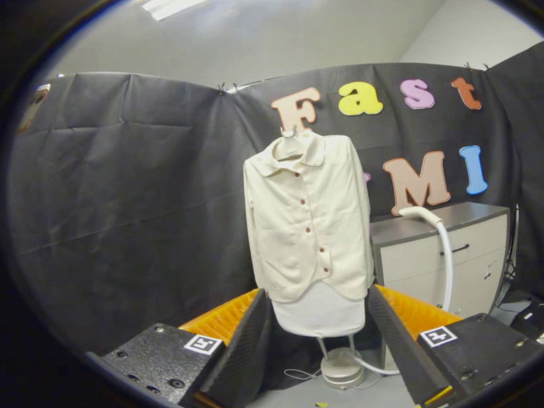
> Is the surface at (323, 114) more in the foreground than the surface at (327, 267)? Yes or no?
no
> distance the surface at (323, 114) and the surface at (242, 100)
Roughly 515mm.
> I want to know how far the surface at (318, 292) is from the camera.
634mm from the camera.
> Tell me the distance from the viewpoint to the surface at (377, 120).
It's 909mm away.
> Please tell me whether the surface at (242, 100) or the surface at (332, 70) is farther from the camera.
the surface at (242, 100)
